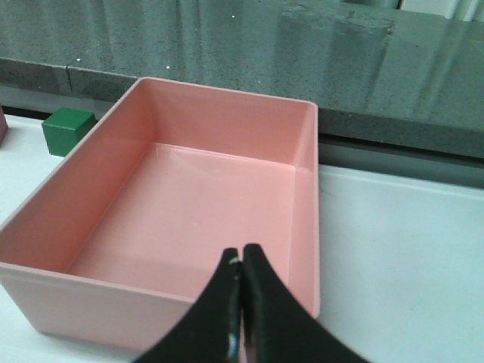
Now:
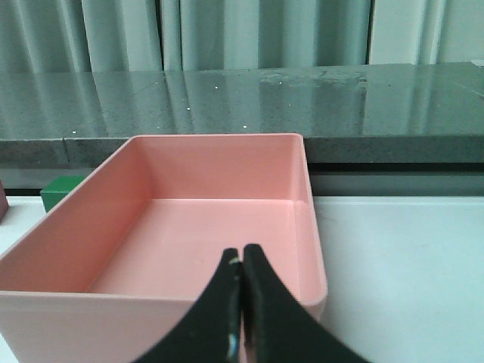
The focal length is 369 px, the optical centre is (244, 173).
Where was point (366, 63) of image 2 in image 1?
[398, 6]
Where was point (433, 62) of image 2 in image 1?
[469, 19]
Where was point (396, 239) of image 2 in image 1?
[389, 225]
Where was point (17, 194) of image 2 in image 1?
[16, 114]
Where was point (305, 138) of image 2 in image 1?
[320, 108]
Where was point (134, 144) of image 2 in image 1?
[142, 87]
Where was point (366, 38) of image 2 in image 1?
out of view
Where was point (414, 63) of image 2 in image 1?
[448, 16]
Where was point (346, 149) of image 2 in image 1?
[359, 125]
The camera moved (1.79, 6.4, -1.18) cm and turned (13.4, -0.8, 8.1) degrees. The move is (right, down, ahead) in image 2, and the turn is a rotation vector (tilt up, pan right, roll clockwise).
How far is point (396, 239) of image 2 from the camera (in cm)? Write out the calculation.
Same point in image 1: (389, 225)
Lens distortion: small
Corrected for the turn = (389, 225) rotated by (-13.4, 0.8, -8.1) degrees = (416, 295)
Parallax in y = 295 − 239 = 56 px
Pixels from centre = 295 − 173 = 122 px
Depth = (focal length × move down − pixels from centre × move ahead) ÷ parallax = (369 × 6.4 − 122 × (-1.18)) ÷ 56 = (2361.6 − (-143.96)) ÷ 56 = 2505.56 ÷ 56 = 44.7 cm
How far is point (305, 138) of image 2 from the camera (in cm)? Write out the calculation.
Same point in image 1: (320, 108)
Lens distortion: small
Corrected for the turn = (320, 108) rotated by (-13.4, 0.8, -8.1) degrees = (320, 184)
Parallax in y = 184 − 138 = 46 px
Pixels from centre = 184 − 173 = 11 px
Depth = (focal length × move down − pixels from centre × move ahead) ÷ parallax = (369 × 6.4 − 11 × (-1.18)) ÷ 46 = (2361.6 − (-12.98)) ÷ 46 = 2374.58 ÷ 46 = 51.6 cm
